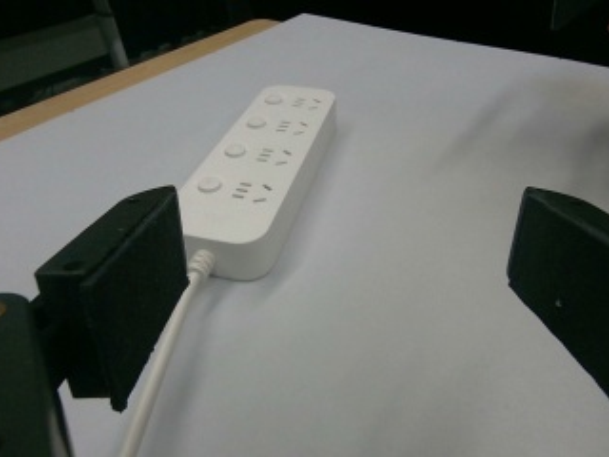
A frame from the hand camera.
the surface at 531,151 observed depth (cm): 33.9
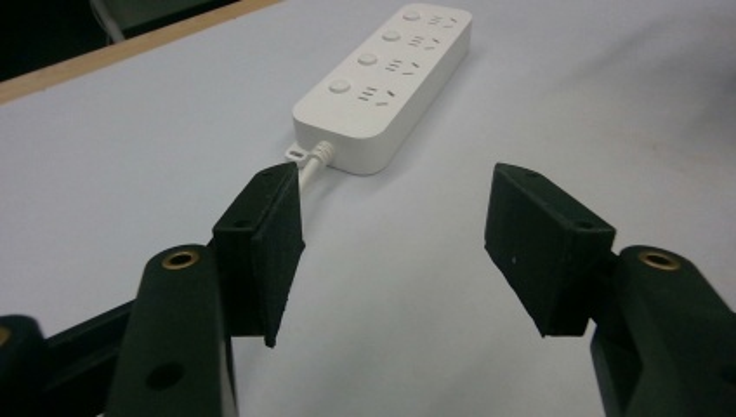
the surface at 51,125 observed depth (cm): 31.5
